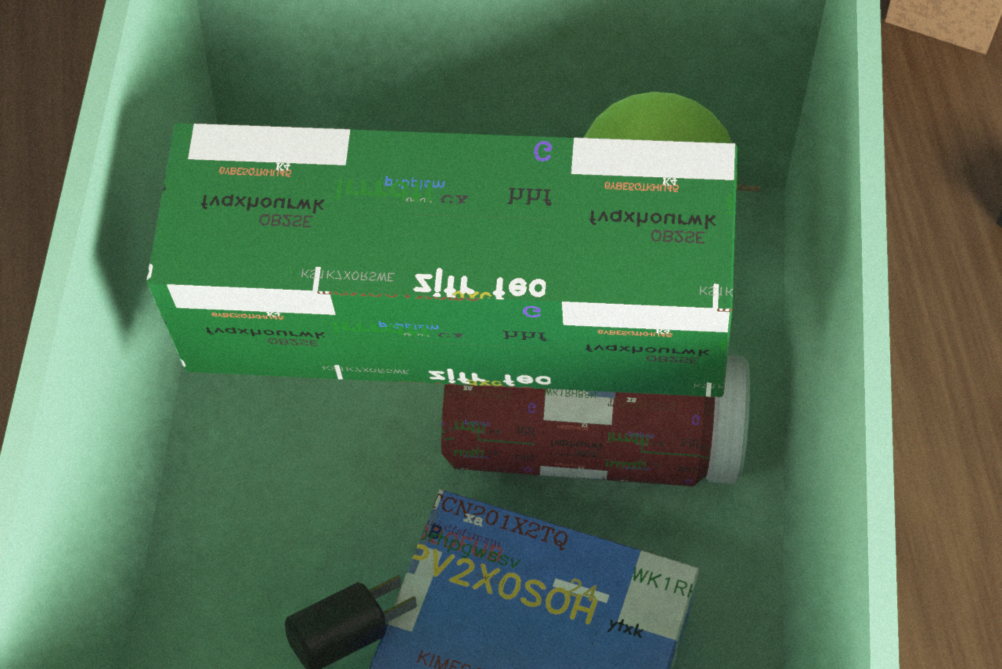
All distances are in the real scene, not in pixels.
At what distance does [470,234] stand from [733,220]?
9.5 centimetres

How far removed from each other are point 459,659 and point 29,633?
19.6cm

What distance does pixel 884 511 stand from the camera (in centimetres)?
68.7

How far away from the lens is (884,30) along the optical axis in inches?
42.69

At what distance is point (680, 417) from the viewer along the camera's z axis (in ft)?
2.916

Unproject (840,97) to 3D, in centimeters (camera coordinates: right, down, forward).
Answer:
(13.7, -9.6, 83.4)

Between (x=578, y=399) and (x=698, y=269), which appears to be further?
(x=578, y=399)

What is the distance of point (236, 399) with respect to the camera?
957mm

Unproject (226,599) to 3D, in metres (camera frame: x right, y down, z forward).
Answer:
(-0.120, 0.116, 0.903)

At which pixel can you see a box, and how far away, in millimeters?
(448, 258), 744 millimeters

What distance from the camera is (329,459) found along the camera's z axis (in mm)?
941

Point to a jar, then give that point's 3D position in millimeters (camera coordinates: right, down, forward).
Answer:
(600, 432), at (43, 42, 891)

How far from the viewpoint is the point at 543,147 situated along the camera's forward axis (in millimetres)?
763

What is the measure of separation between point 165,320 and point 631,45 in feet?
0.926

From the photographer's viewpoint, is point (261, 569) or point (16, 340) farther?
point (16, 340)

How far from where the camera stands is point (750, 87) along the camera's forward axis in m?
0.962

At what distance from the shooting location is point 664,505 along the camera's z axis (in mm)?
930

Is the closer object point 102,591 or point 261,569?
point 102,591

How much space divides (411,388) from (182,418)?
106 millimetres
